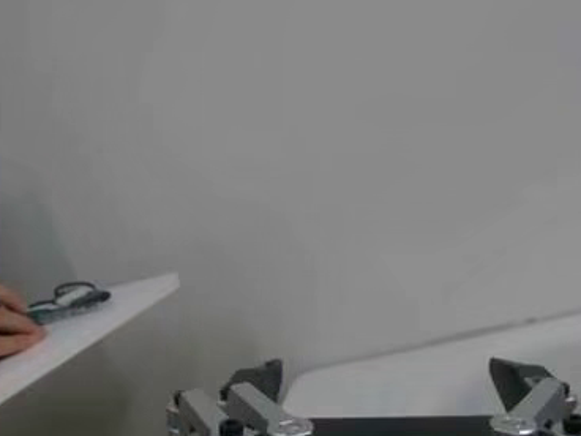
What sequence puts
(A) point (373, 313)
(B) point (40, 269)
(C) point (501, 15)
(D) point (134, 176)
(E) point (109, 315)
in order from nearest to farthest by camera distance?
1. (E) point (109, 315)
2. (C) point (501, 15)
3. (A) point (373, 313)
4. (D) point (134, 176)
5. (B) point (40, 269)

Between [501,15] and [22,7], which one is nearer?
[501,15]

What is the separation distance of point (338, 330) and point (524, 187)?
335 mm

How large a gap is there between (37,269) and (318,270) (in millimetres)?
471

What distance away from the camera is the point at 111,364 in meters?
0.887

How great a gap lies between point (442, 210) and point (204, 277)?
1.221ft

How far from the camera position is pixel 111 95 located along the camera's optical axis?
0.807 meters

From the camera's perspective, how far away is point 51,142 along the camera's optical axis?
2.792 ft

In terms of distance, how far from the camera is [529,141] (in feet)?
2.117

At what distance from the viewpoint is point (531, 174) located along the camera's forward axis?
651 millimetres

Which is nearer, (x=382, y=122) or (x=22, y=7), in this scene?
(x=382, y=122)

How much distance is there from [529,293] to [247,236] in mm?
413

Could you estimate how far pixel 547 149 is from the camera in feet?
2.102

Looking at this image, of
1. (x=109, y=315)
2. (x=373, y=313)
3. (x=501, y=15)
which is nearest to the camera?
(x=109, y=315)

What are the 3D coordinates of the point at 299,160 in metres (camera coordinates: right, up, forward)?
(0.014, 0.080, 0.739)

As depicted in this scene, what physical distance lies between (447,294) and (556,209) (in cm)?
18.7

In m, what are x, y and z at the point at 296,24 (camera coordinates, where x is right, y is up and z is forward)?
(0.009, 0.257, 0.709)

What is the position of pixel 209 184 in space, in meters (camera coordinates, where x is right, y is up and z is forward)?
(-0.116, 0.049, 0.785)

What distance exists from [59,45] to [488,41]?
61.1 cm

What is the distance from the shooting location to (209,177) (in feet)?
2.569

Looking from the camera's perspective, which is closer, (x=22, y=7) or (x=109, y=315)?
(x=109, y=315)

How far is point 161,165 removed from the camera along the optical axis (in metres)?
0.802

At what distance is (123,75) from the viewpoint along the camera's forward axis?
0.796 meters
